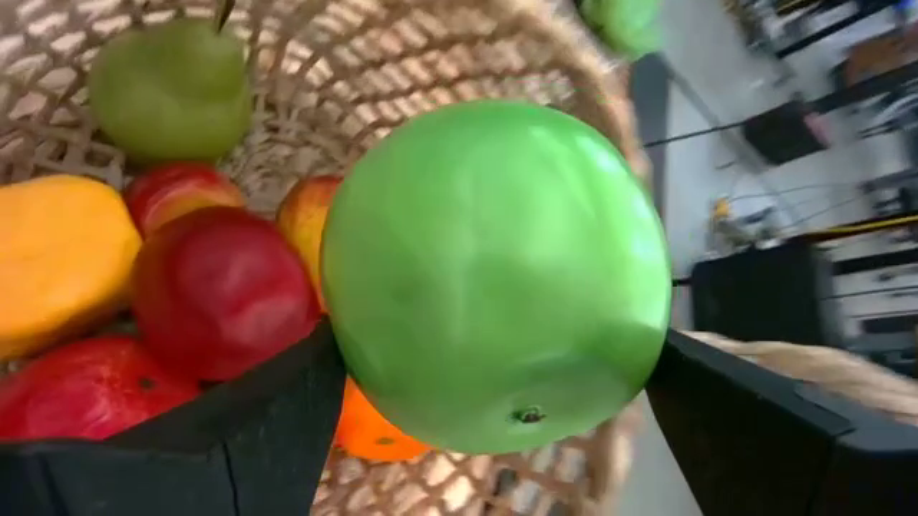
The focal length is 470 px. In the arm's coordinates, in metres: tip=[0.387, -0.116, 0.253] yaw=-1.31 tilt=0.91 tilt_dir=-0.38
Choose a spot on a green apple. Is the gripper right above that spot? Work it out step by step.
Green apple: at (495, 273)
Going straight down, the gripper lands at: (500, 341)
Gap right in the image ~ -0.024 m
Gap up in the image ~ 0.005 m
Image right, in the arm's axes = (cos(yaw), sin(yaw)) = (cos(-1.31), sin(-1.31)) = (0.258, -0.966)
Image up, in the arm's axes = (-sin(yaw), cos(yaw)) = (0.966, 0.258)
Move = gap right * image right + gap up * image up = -0.024 * (0.258, -0.966) + 0.005 * (0.966, 0.258) = (-0.001, 0.024) m
Target = tip + move = (0.387, -0.116) + (-0.001, 0.024) = (0.386, -0.092) m
Length of the move = sqrt((-0.001)**2 + 0.024**2) = 0.024 m
Lined up (within 0.02 m)? 0.024 >= 0.02, so no
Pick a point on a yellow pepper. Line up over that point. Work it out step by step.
Yellow pepper: at (58, 258)
Going straight down, the gripper lands at: (500, 341)
Gap right in the image ~ -0.095 m
Gap up in the image ~ 0.045 m
Image right, in the arm's axes = (cos(yaw), sin(yaw)) = (cos(-1.31), sin(-1.31)) = (0.258, -0.966)
Image up, in the arm's axes = (-sin(yaw), cos(yaw)) = (0.966, 0.258)
Move = gap right * image right + gap up * image up = -0.095 * (0.258, -0.966) + 0.045 * (0.966, 0.258) = (0.019, 0.103) m
Target = tip + move = (0.387, -0.116) + (0.019, 0.103) = (0.406, -0.013) m
Length of the move = sqrt(0.019**2 + 0.103**2) = 0.105 m
Lined up already (within 0.02 m)? 0.105 >= 0.02, so no
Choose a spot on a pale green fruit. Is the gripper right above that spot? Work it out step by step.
Pale green fruit: at (169, 89)
Going straight down, the gripper lands at: (500, 341)
Gap right in the image ~ -0.072 m
Gap up in the image ~ 0.142 m
Image right, in the arm's axes = (cos(yaw), sin(yaw)) = (cos(-1.31), sin(-1.31)) = (0.258, -0.966)
Image up, in the arm's axes = (-sin(yaw), cos(yaw)) = (0.966, 0.258)
Move = gap right * image right + gap up * image up = -0.072 * (0.258, -0.966) + 0.142 * (0.966, 0.258) = (0.119, 0.106) m
Target = tip + move = (0.387, -0.116) + (0.119, 0.106) = (0.506, -0.010) m
Length of the move = sqrt(0.119**2 + 0.106**2) = 0.159 m
Lined up (within 0.02 m)? 0.159 >= 0.02, so no
